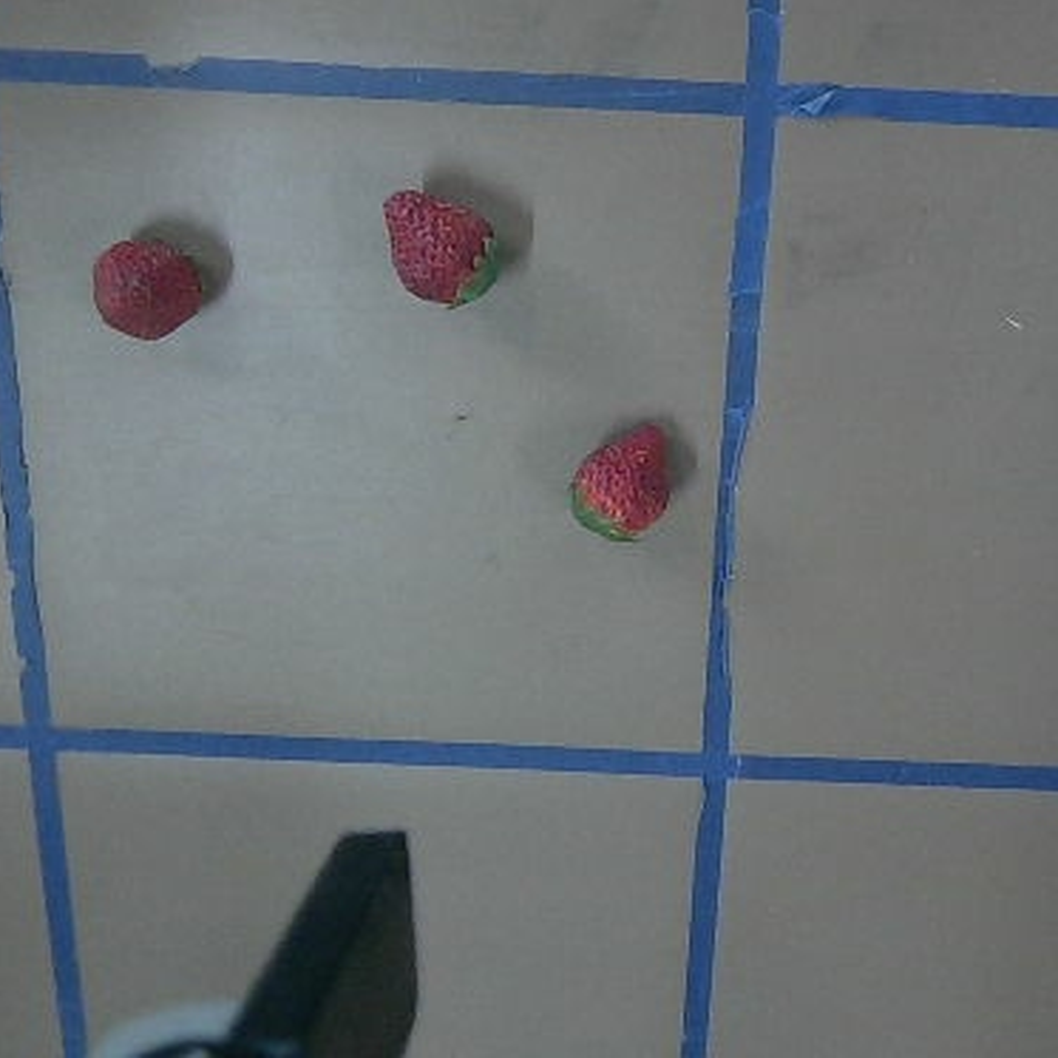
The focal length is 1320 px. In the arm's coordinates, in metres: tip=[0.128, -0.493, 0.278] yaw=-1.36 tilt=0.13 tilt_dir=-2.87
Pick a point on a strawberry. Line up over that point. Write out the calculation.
Strawberry: at (446, 251)
Where the gripper would land: (741, 363)
Offset right in the picture ≈ -0.087 m
Offset up in the picture ≈ 0.043 m
Picture right, in the arm's axes = (cos(yaw), sin(yaw)) = (cos(-1.36), sin(-1.36)) = (0.209, -0.978)
Picture up, in the arm's axes = (-sin(yaw), cos(yaw)) = (0.978, 0.209)
Move = offset right × picture right + offset up × picture up = -0.087 × (0.209, -0.978) + 0.043 × (0.978, 0.209) = (0.024, 0.094) m
New position = tip + move = (0.128, -0.493) + (0.024, 0.094) = (0.152, -0.399) m
Length of the move = √(0.024² + 0.094²) = 0.097 m
Lined up before moving (within 0.02 m)? 0.097 ≥ 0.02, so no
